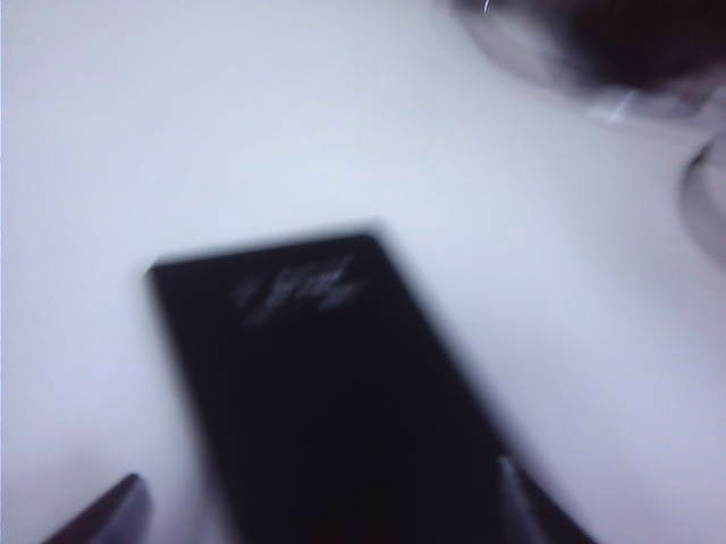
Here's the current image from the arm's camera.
What's the distance to the drive at (330,387) from the camera position?
[A] 0.147 m
[B] 0.225 m
[A]

how far away is point (248,214) from the camera in this shot
[A] 0.122 m
[B] 0.075 m
[C] 0.198 m
[D] 0.046 m
[C]

Which is further off, point (57,504) or point (22,320)?
[A] point (22,320)
[B] point (57,504)
[A]

